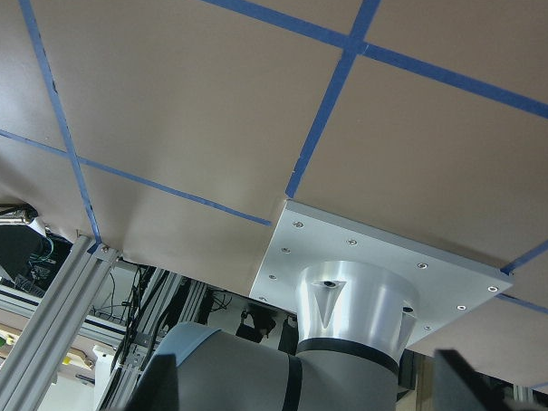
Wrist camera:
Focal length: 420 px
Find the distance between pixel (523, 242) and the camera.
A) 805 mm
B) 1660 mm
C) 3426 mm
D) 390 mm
D)
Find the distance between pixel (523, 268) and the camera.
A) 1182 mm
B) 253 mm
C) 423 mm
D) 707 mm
C)
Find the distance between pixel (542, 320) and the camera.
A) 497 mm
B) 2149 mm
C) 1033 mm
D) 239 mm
A)
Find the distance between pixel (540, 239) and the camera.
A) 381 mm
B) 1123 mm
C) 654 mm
A)
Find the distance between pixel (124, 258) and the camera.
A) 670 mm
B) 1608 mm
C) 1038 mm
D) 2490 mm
A)
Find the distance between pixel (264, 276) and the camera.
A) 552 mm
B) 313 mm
A)
